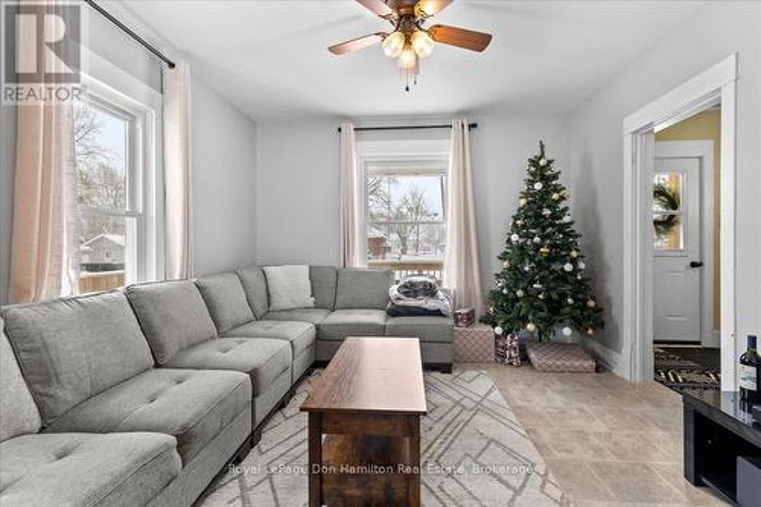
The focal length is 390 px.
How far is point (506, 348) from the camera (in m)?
3.885
